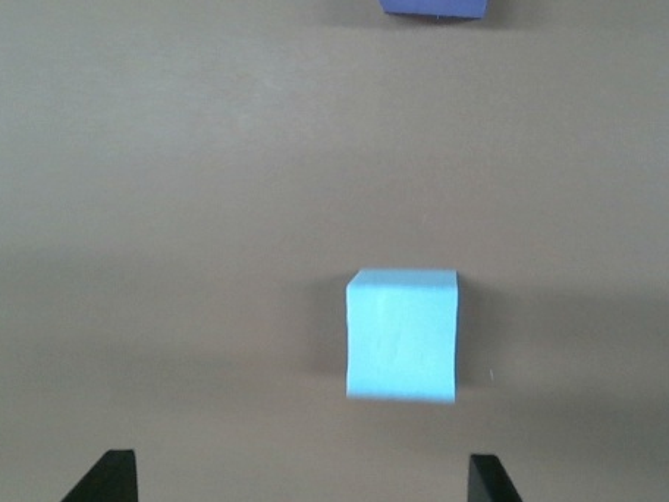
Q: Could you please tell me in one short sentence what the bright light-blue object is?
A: It is a small light-blue block.
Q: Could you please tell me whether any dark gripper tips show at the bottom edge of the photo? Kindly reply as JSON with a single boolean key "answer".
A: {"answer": true}
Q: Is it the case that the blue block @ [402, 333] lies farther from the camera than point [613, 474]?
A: no
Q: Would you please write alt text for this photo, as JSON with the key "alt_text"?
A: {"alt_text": "A light-blue block on a plain grey-brown surface, with part of a purple-blue block at the top edge and two dark gripper tips at the bottom."}
